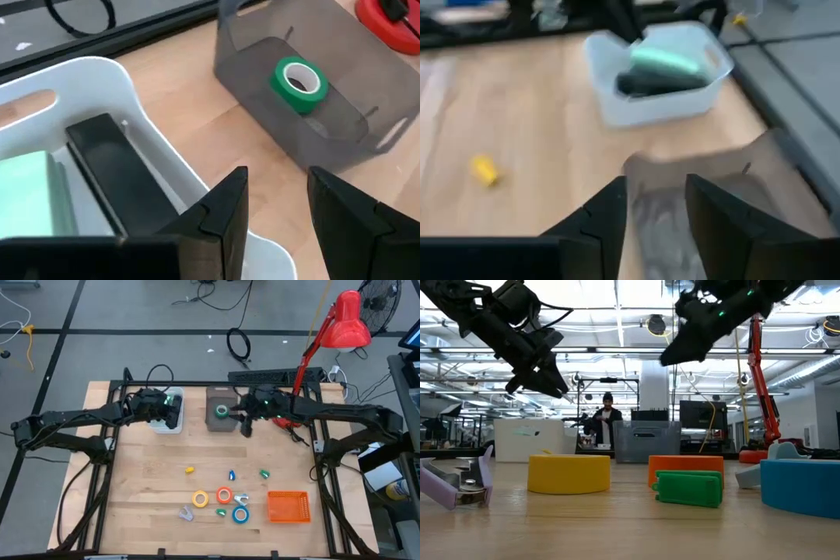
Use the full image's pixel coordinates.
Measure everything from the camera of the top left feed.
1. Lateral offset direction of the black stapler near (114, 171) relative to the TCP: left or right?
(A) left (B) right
(A)
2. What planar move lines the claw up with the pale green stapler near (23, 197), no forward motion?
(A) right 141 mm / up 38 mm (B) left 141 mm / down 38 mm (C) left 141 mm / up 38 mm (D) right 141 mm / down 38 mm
(B)
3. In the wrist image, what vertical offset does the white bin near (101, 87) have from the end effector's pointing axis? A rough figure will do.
Up 14 mm
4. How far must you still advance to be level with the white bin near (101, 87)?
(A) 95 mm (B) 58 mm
(A)
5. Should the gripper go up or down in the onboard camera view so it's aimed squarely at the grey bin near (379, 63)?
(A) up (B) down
(A)
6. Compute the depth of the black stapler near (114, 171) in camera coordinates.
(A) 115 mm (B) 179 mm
(B)
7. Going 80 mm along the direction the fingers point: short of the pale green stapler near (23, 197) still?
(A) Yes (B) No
(B)
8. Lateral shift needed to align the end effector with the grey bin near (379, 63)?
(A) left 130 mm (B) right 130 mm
(B)
